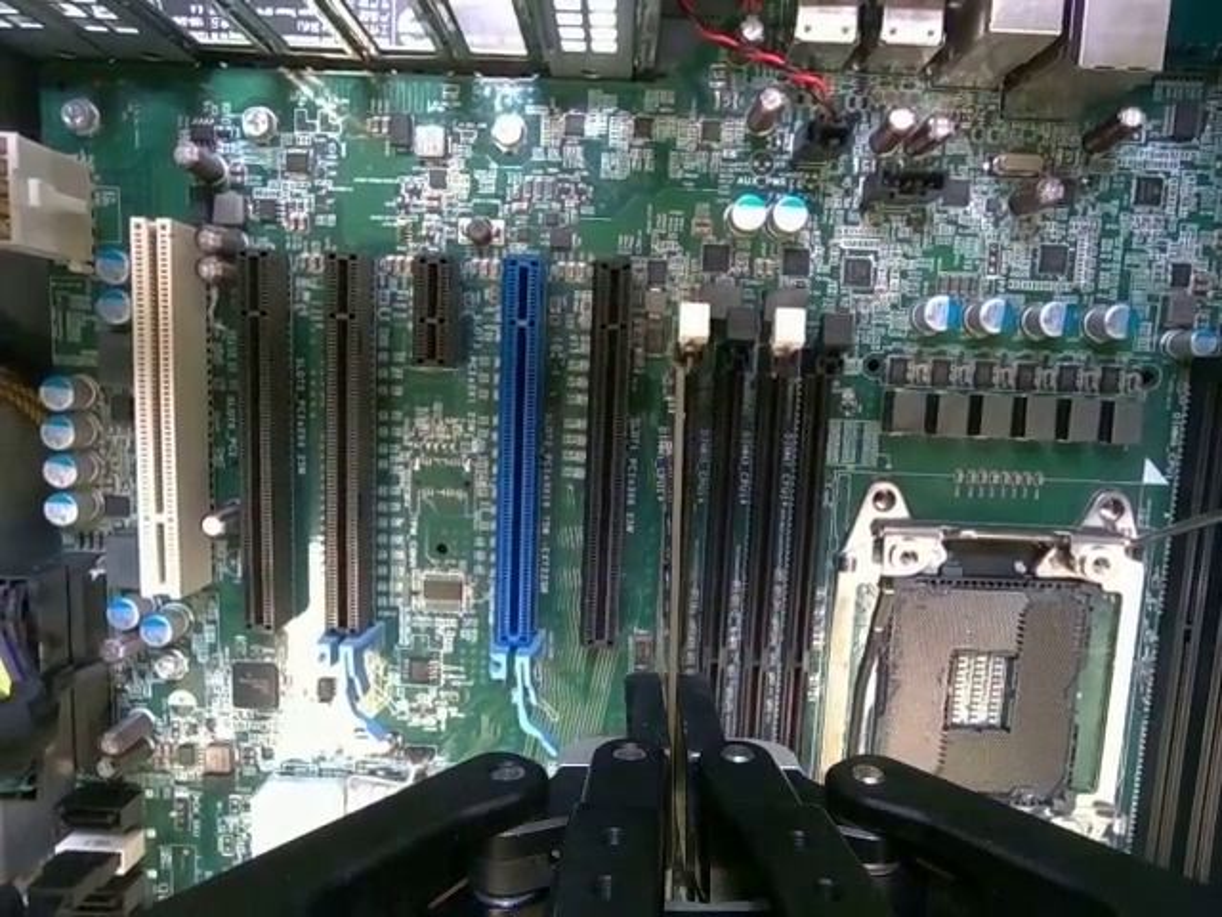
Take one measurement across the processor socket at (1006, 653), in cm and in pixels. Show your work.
Actual size ≈ 7.8 cm
Opposite edges: (830, 636), (1134, 666)
Size in pixels = √((1134 − 830)² + (666 − 636)²) = 305 px
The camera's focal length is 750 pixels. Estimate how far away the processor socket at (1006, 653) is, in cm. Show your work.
Depth = focal length × actual size / size in pixels = 750 × 7.8 / 305 = 19.2 cm
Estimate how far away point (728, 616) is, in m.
0.185
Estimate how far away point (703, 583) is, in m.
0.184
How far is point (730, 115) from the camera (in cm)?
17.3
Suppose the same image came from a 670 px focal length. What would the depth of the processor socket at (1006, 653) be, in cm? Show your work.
Depth = focal length × actual size / size in pixels = 670 × 7.8 / 305 = 17.1 cm
